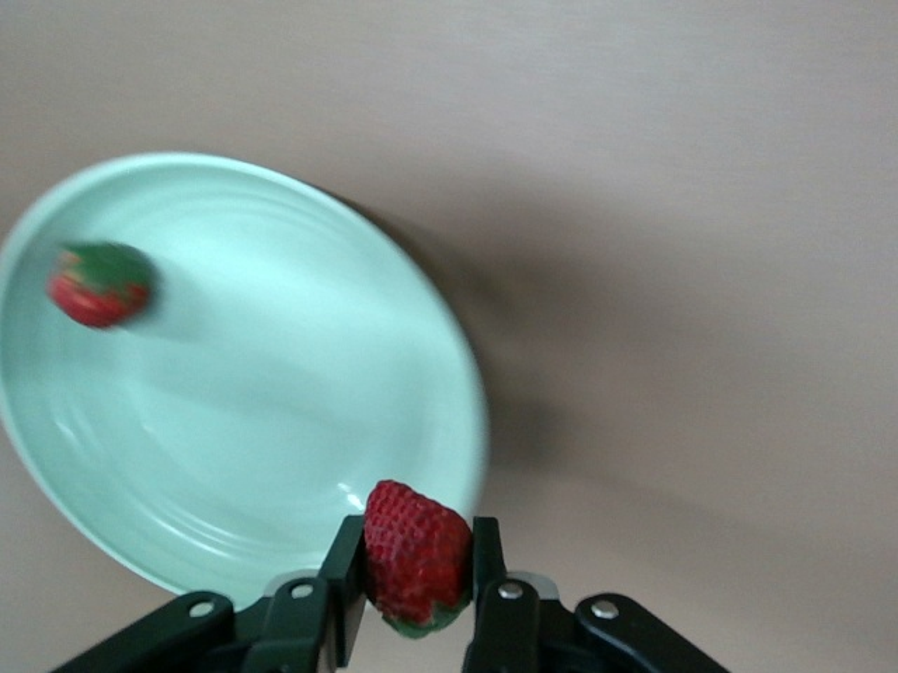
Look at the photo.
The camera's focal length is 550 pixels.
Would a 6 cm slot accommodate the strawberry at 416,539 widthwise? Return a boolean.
true

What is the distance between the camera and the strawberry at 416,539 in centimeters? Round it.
About 13 cm.

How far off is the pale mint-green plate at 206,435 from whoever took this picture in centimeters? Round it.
The depth is 25 cm.

